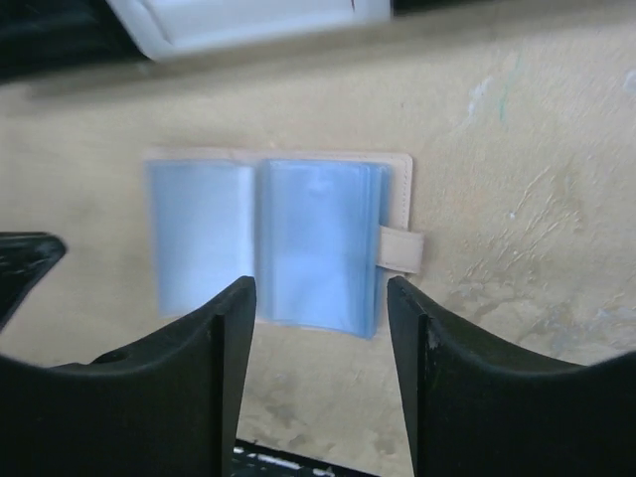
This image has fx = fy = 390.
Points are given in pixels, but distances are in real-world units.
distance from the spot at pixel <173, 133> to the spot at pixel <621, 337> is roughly 27.2 cm
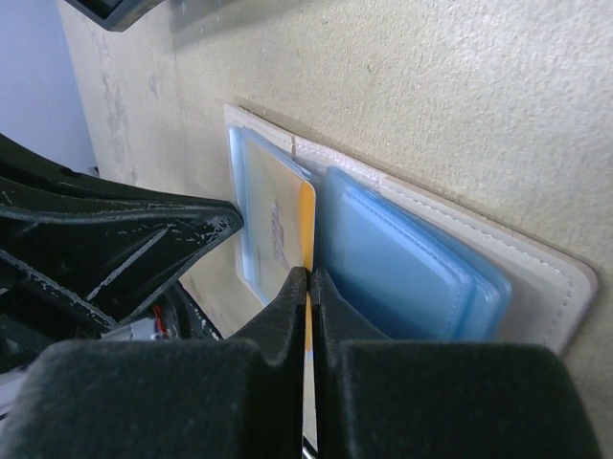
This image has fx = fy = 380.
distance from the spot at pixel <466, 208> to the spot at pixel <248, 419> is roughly 8.1 cm
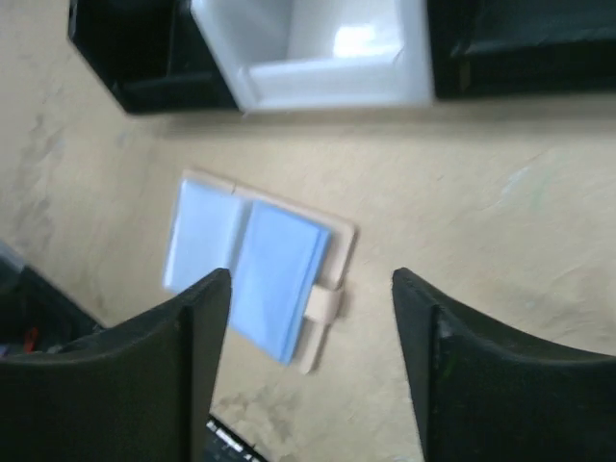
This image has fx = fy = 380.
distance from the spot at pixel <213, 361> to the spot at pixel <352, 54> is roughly 19.9 cm
